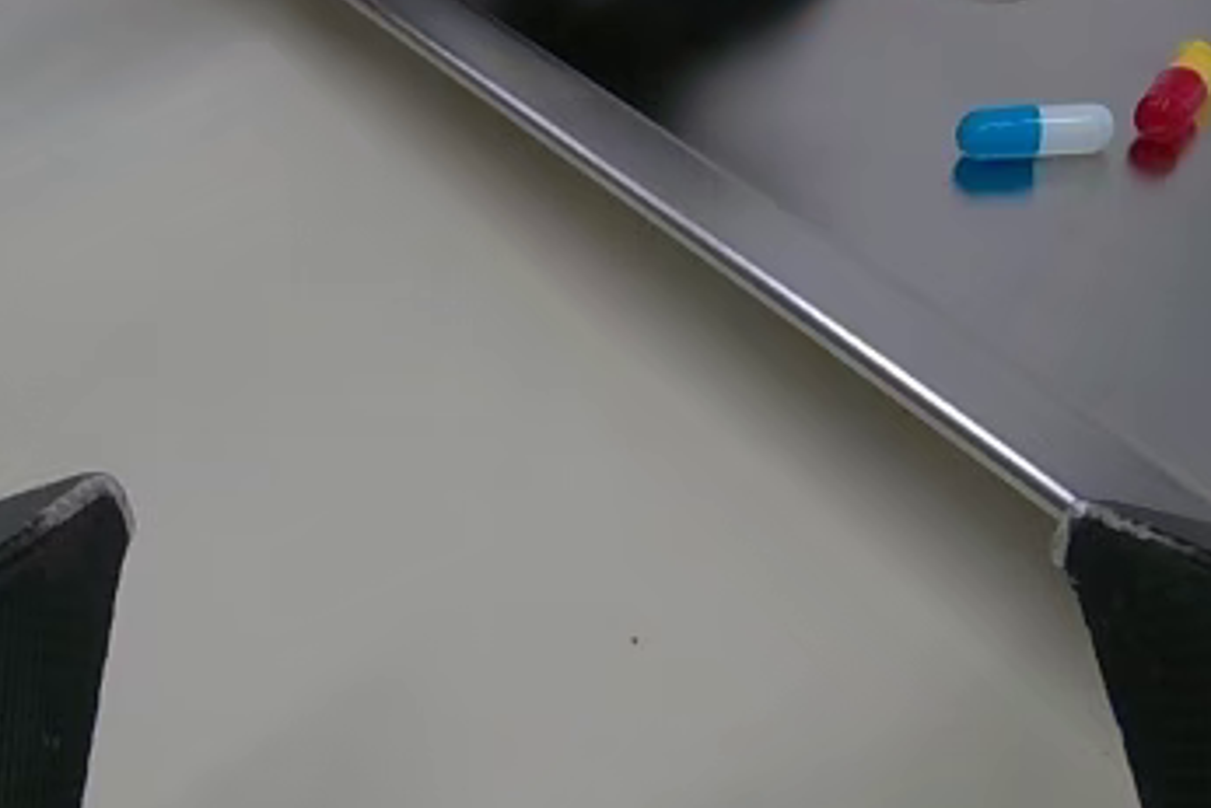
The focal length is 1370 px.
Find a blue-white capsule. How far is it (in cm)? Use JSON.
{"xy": [995, 134], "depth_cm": 19.7}
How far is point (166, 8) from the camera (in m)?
0.282
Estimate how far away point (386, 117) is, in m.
0.242
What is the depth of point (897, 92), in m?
0.218
